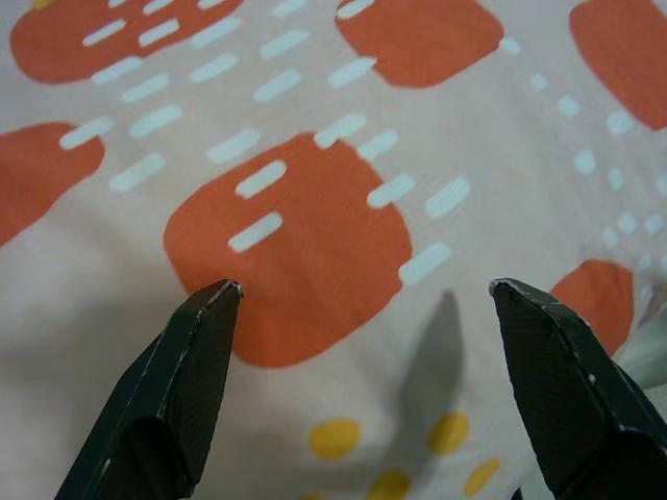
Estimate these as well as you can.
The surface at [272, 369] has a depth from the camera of 11.8 centimetres.
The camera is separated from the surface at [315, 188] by 12.6 centimetres.
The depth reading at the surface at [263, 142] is 13.0 centimetres.
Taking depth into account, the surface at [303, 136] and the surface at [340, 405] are 8.2 centimetres apart.
